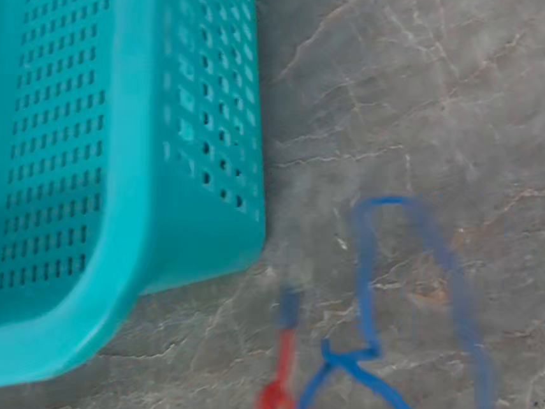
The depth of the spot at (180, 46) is 0.153 m.
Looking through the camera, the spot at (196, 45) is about 0.164 m away.
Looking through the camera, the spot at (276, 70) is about 0.231 m away.
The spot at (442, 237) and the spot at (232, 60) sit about 0.113 m from each other.
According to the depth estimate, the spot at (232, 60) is 0.195 m from the camera.
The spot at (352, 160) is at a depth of 0.197 m.
